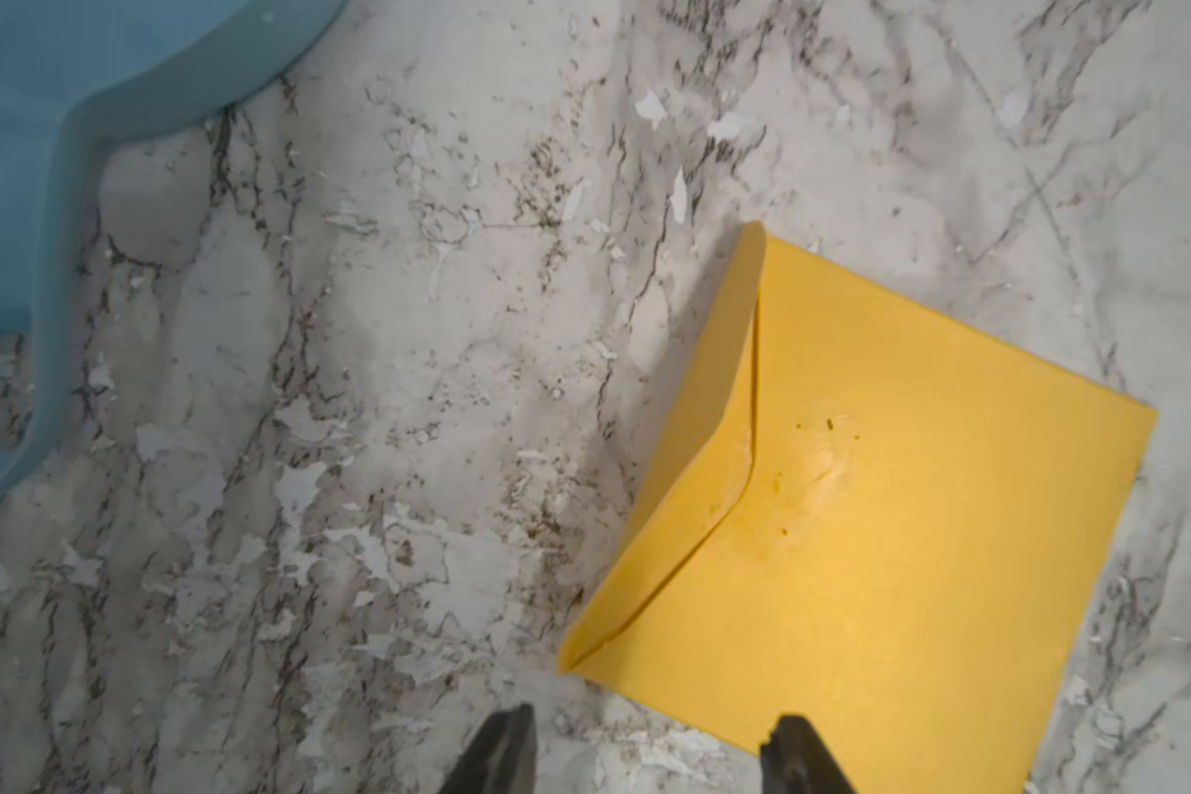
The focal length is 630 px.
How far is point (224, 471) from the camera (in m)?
0.152
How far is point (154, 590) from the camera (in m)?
0.150
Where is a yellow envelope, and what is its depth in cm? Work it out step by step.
Location: (881, 509)
Edges: (658, 449), (1077, 632)
Apparent span = sqrt((1077 - 658)^2 + (632 - 449)^2) = 457 px
Physical span ≈ 10.5 cm
Distance from the camera = focal length * physical span / apparent span = 630 * 10.5 / 457 = 14.5 cm
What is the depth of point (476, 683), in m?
0.150
